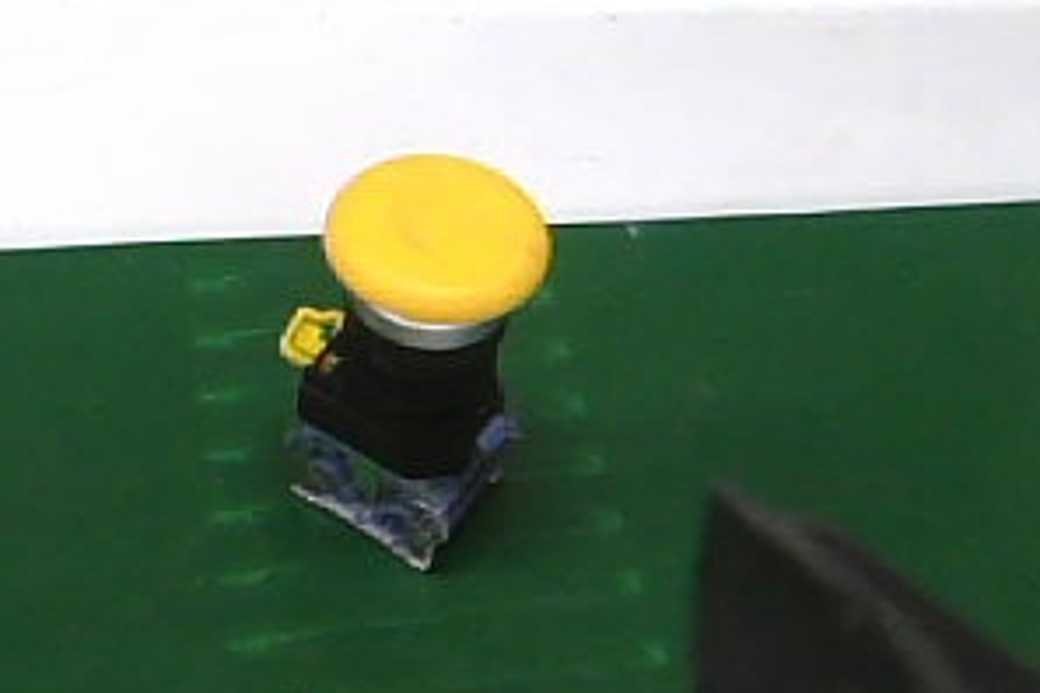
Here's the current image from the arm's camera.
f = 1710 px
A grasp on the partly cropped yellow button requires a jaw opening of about 4 centimetres.
